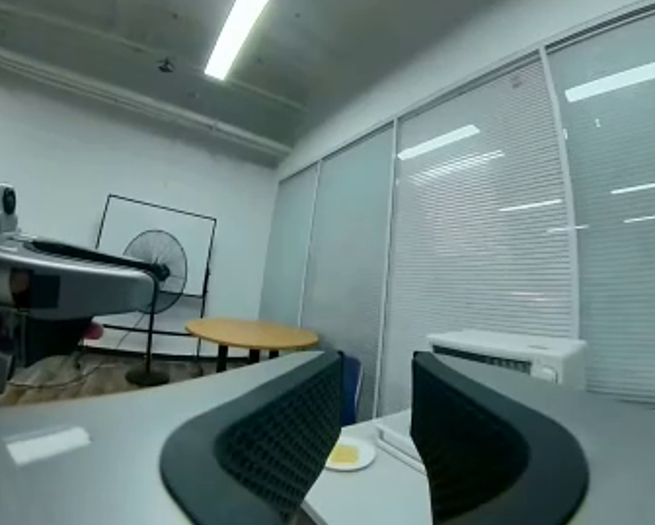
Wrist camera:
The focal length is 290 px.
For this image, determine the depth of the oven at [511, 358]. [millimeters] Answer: It's roughly 618 millimeters from the lens.
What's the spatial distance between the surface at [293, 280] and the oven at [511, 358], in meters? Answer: Just about 2.411 meters.
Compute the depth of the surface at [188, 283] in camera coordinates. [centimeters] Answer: Maybe 316.3 centimeters.
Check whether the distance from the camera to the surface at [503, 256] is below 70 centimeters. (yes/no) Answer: No
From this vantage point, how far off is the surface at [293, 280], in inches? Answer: The depth is 114.4 inches.
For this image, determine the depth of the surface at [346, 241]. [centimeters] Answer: It's roughly 222.6 centimeters from the lens.
